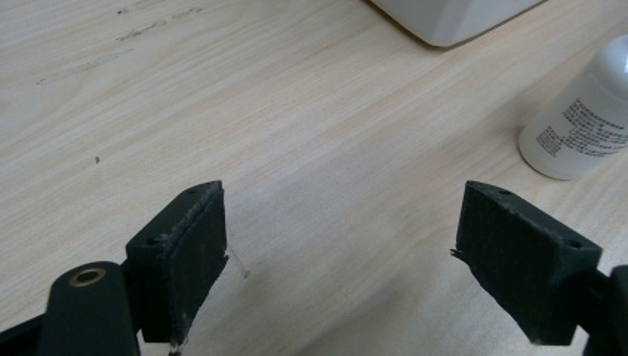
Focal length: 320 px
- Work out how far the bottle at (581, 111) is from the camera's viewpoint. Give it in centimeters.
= 11.4
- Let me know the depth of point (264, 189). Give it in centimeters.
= 13.7
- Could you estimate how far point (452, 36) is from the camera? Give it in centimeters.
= 16.3
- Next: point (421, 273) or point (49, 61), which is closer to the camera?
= point (421, 273)
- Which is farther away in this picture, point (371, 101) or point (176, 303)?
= point (371, 101)
